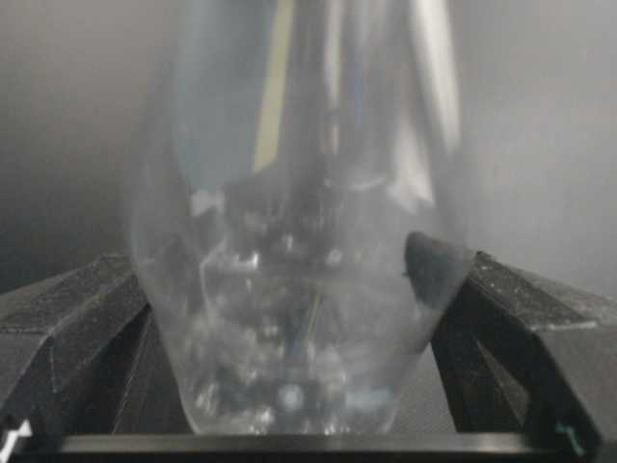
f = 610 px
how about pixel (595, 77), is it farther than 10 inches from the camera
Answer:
Nope
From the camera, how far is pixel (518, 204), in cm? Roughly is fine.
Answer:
Roughly 20 centimeters
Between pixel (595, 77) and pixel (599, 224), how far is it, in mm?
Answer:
Roughly 47 millimeters
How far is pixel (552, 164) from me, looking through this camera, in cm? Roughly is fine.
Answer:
Roughly 20 centimeters
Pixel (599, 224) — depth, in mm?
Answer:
Roughly 192 millimeters
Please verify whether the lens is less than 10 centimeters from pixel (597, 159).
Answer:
Nope
